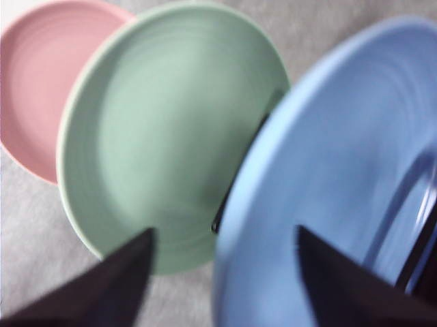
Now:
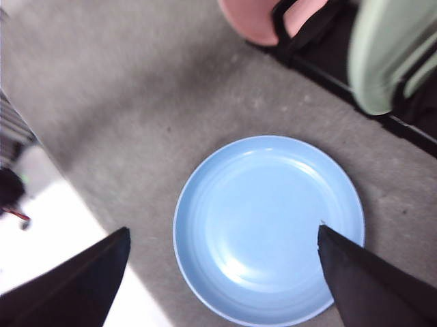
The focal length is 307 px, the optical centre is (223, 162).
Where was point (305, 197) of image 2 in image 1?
out of view
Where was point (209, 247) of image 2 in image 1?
out of view
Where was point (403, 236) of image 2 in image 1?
out of view
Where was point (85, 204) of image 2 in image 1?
out of view
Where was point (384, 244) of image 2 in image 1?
out of view
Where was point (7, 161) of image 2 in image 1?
out of view
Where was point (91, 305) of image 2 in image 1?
on the gripper
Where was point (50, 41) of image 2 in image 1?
out of view
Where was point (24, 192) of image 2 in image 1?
out of view
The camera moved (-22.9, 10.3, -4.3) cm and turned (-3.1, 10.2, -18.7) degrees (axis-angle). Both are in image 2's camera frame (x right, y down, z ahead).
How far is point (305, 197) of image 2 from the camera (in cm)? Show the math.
Same point in image 1: out of view, so can't triangulate
Estimated depth ≈ 33.5 cm
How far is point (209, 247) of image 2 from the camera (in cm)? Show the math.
Same point in image 1: out of view, so can't triangulate
Estimated depth ≈ 34.5 cm
